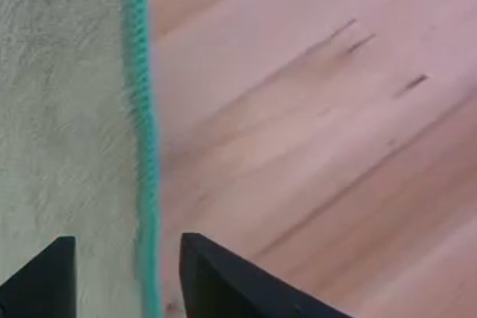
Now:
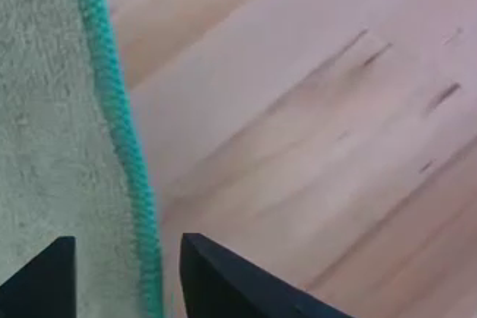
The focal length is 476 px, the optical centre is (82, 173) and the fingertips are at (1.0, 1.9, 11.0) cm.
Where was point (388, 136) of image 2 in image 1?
[363, 115]
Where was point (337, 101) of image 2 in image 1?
[322, 81]
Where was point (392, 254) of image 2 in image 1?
[352, 215]
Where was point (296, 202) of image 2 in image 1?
[278, 166]
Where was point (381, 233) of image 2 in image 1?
[345, 197]
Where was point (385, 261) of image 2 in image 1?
[345, 221]
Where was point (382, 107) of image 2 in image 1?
[360, 89]
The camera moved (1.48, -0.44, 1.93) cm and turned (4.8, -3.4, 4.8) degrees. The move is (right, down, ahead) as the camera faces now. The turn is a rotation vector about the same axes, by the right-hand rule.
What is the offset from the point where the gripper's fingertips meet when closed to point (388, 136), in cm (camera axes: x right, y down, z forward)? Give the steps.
Same point in image 1: (363, 115)
Lens distortion: small
Corrected for the turn = (363, 115) rotated by (-4.8, 3.4, -4.8) degrees = (395, 129)
Parallax in x = 395 − 388 = 7 px, too small to triangulate
Depth by eye ≈ 16.0 cm
Right of the camera = (x − centre x) × depth / focal length = (388 − 82) × 16.0 / 476 = 10.3 cm
Down from the camera = (y − centre y) × depth / focal length = (136 − 173) × 16.0 / 476 = -1.2 cm
Offset = (right, down, depth) − fingertips = (10.3, -1.2, 16.0) − (1.0, 1.9, 11.0) = (9.3, -3.1, 5.0) cm
Between the fingers? no
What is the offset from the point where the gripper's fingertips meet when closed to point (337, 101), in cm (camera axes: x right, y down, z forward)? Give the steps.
Same point in image 1: (322, 81)
Lens distortion: small, but the point shifts too little to triangulate reliably
Depth by eye ≈ 17.1 cm
Right of the camera = (x − centre x) × depth / focal length = (337 − 82) × 17.1 / 476 = 9.2 cm
Down from the camera = (y − centre y) × depth / focal length = (101 − 173) × 17.1 / 476 = -2.6 cm
Offset = (right, down, depth) − fingertips = (9.2, -2.6, 17.1) − (1.0, 1.9, 11.0) = (8.2, -4.5, 6.1) cm
Between the fingers? no
